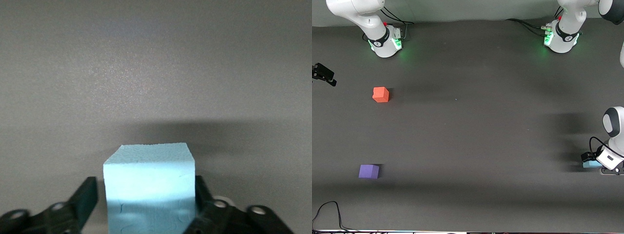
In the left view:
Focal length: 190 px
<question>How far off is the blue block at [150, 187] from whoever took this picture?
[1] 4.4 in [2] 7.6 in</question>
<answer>1</answer>
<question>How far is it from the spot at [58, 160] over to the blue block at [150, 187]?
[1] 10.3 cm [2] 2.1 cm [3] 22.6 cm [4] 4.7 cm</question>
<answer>1</answer>
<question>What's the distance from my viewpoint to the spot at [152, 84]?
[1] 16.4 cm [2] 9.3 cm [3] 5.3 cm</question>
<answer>1</answer>
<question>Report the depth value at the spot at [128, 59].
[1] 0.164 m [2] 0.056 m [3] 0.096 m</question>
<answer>1</answer>
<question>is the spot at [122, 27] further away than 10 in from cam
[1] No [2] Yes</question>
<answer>1</answer>
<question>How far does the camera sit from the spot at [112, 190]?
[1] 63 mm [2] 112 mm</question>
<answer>2</answer>
